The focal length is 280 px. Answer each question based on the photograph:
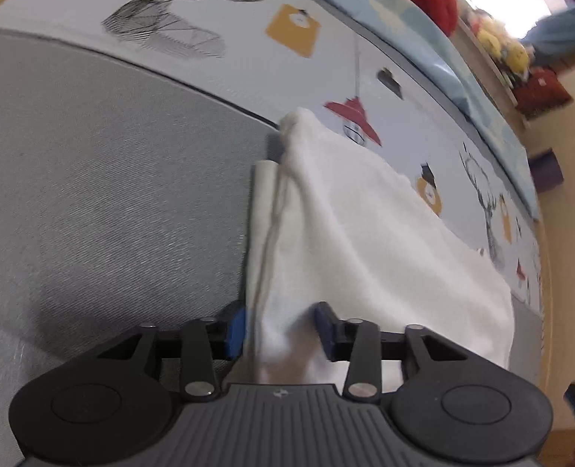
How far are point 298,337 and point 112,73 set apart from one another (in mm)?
216

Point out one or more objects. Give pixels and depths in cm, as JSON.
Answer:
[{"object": "printed sheet", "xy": [328, 66], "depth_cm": 27.4}, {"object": "grey sheet", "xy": [104, 178], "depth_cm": 13.0}, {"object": "white garment", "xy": [346, 223], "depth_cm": 18.2}]

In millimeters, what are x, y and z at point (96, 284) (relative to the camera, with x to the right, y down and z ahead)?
(-98, 26, 116)

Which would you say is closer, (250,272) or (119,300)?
(119,300)

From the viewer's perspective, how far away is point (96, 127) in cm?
13.3

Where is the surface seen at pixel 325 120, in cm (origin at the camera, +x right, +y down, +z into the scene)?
(3.5, -10.4, 24.0)

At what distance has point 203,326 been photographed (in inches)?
3.68

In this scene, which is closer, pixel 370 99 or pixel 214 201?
pixel 214 201

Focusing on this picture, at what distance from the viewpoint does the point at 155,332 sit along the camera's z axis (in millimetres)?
85

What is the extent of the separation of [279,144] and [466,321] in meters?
0.228

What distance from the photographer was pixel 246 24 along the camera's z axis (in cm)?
22.6

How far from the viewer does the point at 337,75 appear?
0.908 ft

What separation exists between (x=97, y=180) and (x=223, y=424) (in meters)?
0.143

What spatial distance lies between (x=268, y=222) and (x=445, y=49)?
744 millimetres

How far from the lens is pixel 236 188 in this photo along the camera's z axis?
174 millimetres

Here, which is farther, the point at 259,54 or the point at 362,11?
the point at 362,11

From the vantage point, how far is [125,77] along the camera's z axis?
0.149m

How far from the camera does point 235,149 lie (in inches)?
7.14
